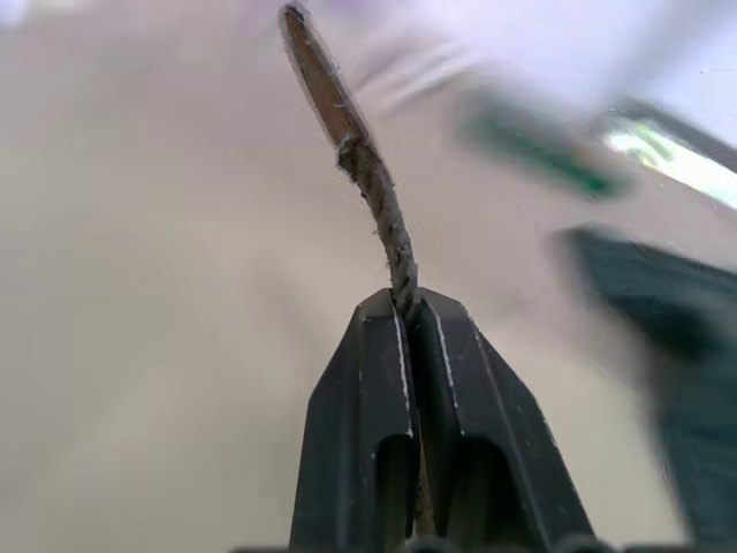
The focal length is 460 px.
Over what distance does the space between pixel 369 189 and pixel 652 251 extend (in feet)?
1.186

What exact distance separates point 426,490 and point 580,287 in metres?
0.264

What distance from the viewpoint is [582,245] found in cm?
33.5

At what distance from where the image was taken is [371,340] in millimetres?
73

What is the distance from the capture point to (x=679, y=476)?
201mm

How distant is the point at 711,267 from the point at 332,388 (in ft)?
1.349

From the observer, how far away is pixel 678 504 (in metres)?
0.192

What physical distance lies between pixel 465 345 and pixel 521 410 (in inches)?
0.49

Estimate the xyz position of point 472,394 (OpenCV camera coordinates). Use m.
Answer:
(0.015, 0.017, 0.063)

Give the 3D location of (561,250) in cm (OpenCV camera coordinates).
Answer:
(13.9, -1.6, 32.3)

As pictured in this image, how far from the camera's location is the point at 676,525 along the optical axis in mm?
185

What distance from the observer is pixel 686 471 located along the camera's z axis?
203 millimetres

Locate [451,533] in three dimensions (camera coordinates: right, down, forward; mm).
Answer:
(12, 37, 64)

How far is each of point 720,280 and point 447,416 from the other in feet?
1.290

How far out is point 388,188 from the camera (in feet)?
0.257

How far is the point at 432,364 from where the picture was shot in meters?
0.069

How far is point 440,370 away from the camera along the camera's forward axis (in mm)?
66
